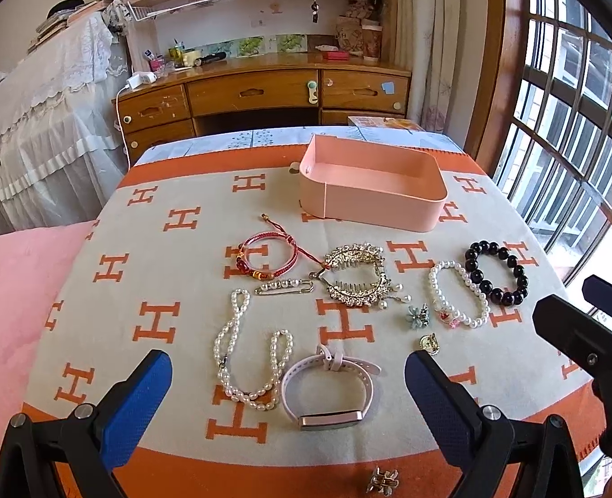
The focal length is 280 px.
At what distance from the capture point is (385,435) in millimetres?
162

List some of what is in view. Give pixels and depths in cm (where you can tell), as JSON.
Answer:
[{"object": "H-patterned blanket", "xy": [162, 320], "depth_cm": 22.8}, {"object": "empty pink tray", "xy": [371, 205], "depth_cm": 29.7}, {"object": "red cord bracelet", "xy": [263, 257]}, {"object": "pearl necklace", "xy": [223, 374]}, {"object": "pearl safety pin", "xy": [283, 288], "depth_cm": 25.5}, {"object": "gold hair comb", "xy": [357, 275], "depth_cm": 26.5}]

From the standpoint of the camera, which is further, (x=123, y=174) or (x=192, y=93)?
(x=123, y=174)

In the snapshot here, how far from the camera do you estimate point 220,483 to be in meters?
0.14

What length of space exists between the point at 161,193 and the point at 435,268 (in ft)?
1.26

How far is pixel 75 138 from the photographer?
0.80m

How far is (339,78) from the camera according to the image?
0.86m

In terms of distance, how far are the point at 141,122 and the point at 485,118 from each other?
1264 millimetres

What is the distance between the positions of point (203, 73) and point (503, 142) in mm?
1091

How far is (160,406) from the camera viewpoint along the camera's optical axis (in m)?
0.17

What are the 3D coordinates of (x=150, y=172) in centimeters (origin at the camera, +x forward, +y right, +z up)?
(42.4, -27.3, 14.3)

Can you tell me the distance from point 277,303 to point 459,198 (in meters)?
0.31

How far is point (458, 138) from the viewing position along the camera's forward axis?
2.821ft

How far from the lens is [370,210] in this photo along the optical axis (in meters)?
0.30

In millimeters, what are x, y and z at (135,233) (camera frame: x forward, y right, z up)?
(315, -224, 25)

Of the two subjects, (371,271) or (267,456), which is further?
(371,271)

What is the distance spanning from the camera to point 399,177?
388 mm

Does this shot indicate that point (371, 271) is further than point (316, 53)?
No
